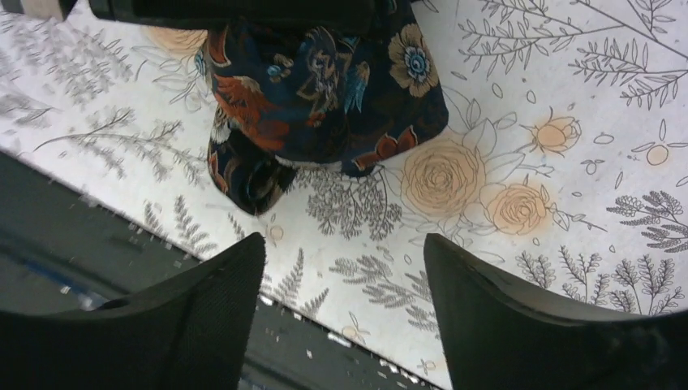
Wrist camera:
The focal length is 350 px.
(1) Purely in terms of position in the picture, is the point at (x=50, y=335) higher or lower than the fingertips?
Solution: lower
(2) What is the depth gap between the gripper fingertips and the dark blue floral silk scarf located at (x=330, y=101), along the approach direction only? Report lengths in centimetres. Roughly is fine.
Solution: 2 cm
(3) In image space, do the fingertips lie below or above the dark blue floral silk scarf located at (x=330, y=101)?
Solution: below
